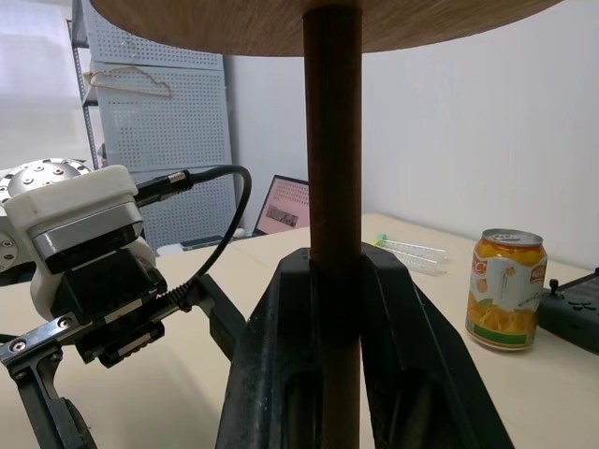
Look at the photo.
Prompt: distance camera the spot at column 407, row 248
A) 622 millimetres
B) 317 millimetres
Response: A

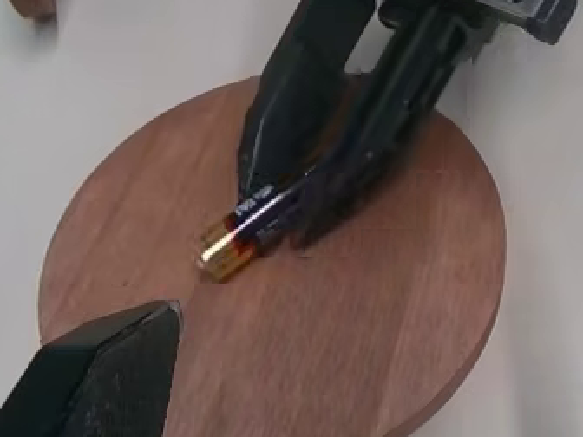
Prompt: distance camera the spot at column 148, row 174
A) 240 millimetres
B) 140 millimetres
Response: A

